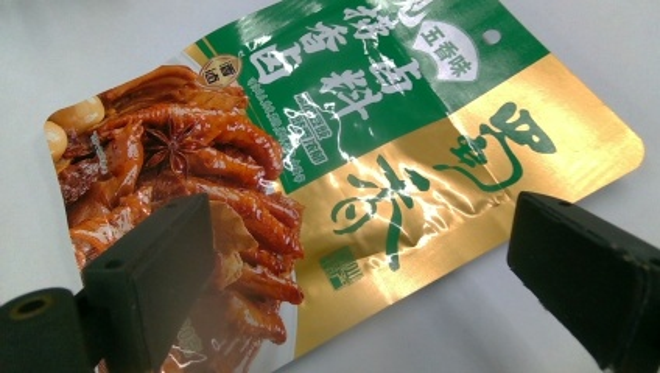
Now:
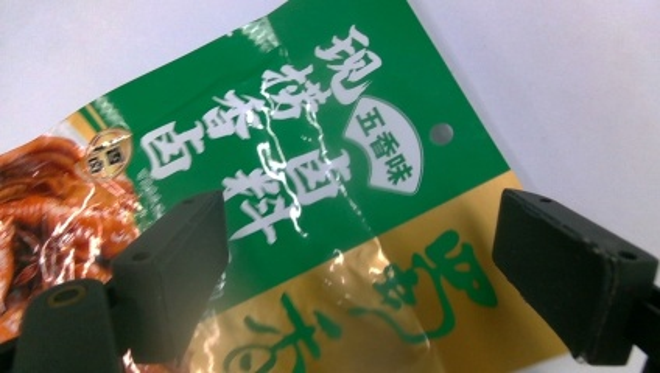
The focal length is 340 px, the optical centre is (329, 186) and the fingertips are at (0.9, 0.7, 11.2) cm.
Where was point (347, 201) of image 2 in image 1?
[421, 91]
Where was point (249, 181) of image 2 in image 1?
[342, 78]
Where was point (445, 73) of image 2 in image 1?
out of view
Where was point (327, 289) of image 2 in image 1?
[414, 152]
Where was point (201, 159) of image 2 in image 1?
[300, 67]
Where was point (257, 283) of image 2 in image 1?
[356, 149]
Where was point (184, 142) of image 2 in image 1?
[285, 56]
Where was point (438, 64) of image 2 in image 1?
out of view
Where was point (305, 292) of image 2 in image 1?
[397, 155]
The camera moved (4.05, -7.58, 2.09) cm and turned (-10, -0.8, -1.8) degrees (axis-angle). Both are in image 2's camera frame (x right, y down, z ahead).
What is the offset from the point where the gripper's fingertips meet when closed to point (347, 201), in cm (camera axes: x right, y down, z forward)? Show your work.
Same point in image 1: (421, 91)
Lens distortion: small
Without the rotation = (421, 91) rotated by (10, 0.8, 1.8) degrees = (437, 26)
Parallax in y = 26 − 201 = -175 px
Pixels from centre = 26 − 186 = -160 px
Depth = (focal length × move down − pixels from centre × move ahead) / parallax = (340 × (-7.58) − (-160) × 2.09) / (-175) = (-2577.2 − (-334.4)) / (-175) = -2242.8 / (-175) = 12.8 cm
Right of the camera = (x − centre x) × depth / focal length = (347 − 329) × 12.8 / 340 = 0.7 cm
Down from the camera = (y − centre y) × depth / focal length = (201 − 186) × 12.8 / 340 = 0.6 cm
Offset = (right, down, depth) − fingertips = (0.7, 0.6, 12.8) − (0.9, 0.7, 11.2) = (-0.2, -0.1, 1.6) cm
Would closing now pinch that exact spot? no
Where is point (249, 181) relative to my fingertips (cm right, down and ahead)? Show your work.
Same point in image 1: (342, 78)
Lens distortion: small
Without the rotation = (342, 78) rotated by (10, 0.8, 1.8) degrees = (353, 9)
Parallax in y = 9 − 181 = -172 px
Pixels from centre = 9 − 186 = -177 px
Depth = (focal length × move down − pixels from centre × move ahead) / parallax = (340 × (-7.58) − (-177) × 2.09) / (-172) = (-2577.2 − (-369.93)) / (-172) = -2207.27 / (-172) = 12.8 cm
Right of the camera = (x − centre x) × depth / focal length = (249 − 329) × 12.8 / 340 = -3.0 cm
Down from the camera = (y − centre y) × depth / focal length = (181 − 186) × 12.8 / 340 = -0.2 cm
Offset = (right, down, depth) − fingertips = (-3.0, -0.2, 12.8) − (0.9, 0.7, 11.2) = (-3.9, -0.9, 1.6) cm
Would closing now pinch that exact spot? no
